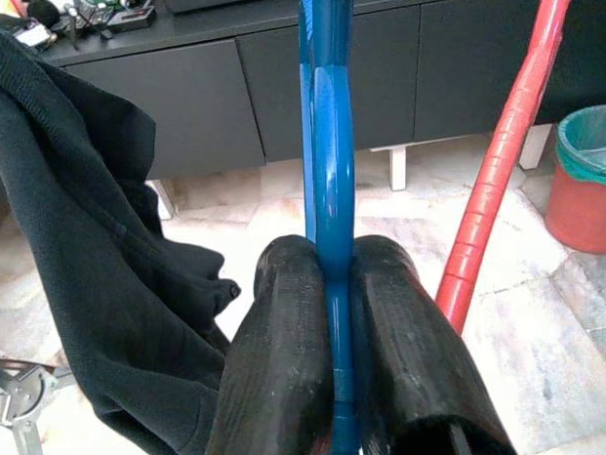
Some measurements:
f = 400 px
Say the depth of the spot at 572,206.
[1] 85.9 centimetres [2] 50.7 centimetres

1

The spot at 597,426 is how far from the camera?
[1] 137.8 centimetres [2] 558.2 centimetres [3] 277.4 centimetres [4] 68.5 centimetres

4

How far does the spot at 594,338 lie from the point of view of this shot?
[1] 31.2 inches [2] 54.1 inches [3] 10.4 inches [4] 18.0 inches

1

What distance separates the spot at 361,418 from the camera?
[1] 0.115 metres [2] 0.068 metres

2

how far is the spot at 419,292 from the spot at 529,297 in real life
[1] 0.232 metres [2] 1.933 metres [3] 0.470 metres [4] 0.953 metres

4

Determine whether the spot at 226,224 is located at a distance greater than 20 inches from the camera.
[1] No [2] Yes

2

